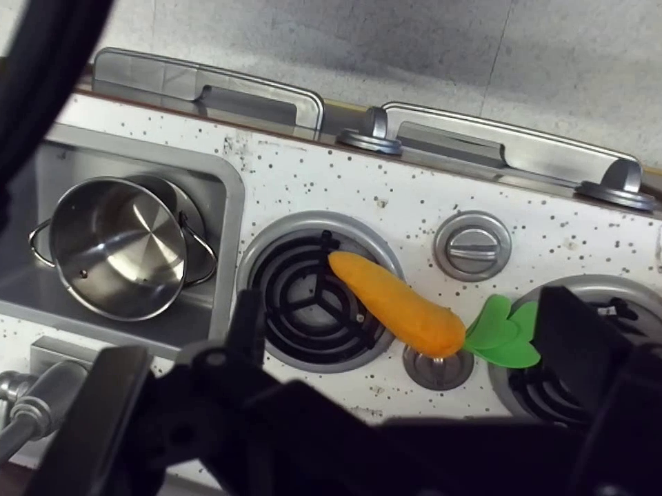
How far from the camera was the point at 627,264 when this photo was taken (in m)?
0.355

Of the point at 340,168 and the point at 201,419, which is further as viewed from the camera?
the point at 340,168

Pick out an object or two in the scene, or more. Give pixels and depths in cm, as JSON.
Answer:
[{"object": "pot", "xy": [118, 251], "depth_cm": 46.1}, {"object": "carrot plush toy", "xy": [398, 304], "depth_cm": 35.1}, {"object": "sink", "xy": [232, 242], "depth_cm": 40.6}]

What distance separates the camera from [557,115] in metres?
0.882

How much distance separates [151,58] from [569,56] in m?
0.683

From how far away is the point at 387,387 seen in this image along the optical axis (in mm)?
422

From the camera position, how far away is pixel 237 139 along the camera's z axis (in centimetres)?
38.7

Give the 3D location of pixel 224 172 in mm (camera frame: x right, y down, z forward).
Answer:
(-83, -59, 394)

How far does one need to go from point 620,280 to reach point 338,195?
0.207 m

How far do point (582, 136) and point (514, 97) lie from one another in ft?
0.442

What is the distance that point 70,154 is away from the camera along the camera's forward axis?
456 mm

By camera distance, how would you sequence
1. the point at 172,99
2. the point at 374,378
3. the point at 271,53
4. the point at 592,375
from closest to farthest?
1. the point at 592,375
2. the point at 374,378
3. the point at 172,99
4. the point at 271,53

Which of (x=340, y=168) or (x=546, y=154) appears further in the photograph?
(x=546, y=154)

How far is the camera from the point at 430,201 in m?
0.371

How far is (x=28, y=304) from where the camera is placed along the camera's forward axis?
467 mm

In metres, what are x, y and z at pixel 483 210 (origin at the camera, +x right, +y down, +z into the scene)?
(0.109, -0.027, 0.364)

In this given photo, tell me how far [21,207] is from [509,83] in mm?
768

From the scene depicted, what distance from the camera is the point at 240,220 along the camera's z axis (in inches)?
15.85
